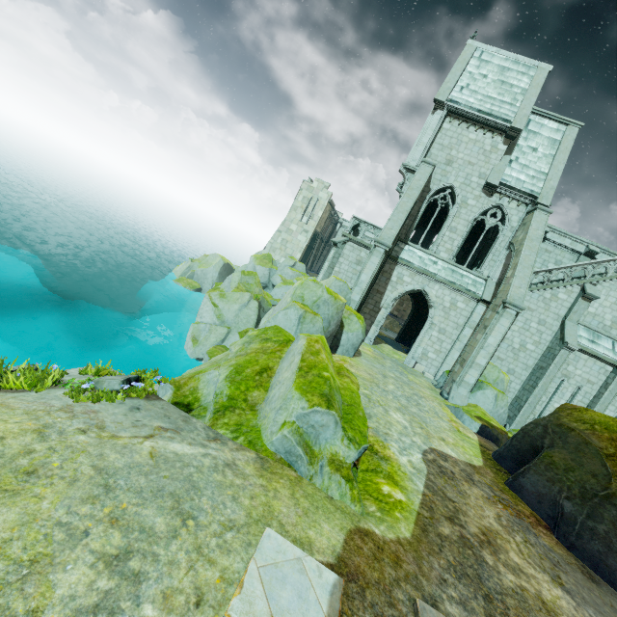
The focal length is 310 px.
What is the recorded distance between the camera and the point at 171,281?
4156 cm

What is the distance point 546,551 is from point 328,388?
595cm

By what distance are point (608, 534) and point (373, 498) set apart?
19.3ft

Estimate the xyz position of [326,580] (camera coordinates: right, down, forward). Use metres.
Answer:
(0.19, 2.91, 3.30)

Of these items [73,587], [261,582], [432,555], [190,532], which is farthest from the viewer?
[432,555]

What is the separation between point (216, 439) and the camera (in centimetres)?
502

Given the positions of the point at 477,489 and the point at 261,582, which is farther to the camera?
the point at 477,489

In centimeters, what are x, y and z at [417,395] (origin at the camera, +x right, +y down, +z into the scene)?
(494, 394, 1394)

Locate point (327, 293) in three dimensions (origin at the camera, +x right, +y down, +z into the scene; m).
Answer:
(0.74, -0.59, 12.20)

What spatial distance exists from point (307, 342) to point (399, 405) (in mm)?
5825

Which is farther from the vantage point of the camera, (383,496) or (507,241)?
(507,241)

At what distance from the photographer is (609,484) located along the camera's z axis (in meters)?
7.52

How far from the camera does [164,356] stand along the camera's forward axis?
2425 cm

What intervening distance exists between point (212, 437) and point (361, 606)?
2.94 meters

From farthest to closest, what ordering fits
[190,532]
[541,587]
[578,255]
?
1. [578,255]
2. [541,587]
3. [190,532]

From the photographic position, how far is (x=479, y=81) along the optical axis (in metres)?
19.7

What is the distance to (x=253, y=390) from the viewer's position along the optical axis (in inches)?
281

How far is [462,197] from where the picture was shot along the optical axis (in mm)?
19656

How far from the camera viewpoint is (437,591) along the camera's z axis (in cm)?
422

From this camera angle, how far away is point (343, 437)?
582 centimetres

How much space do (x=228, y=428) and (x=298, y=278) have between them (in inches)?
1477

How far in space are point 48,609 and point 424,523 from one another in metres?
5.48

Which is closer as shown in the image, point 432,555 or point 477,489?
point 432,555
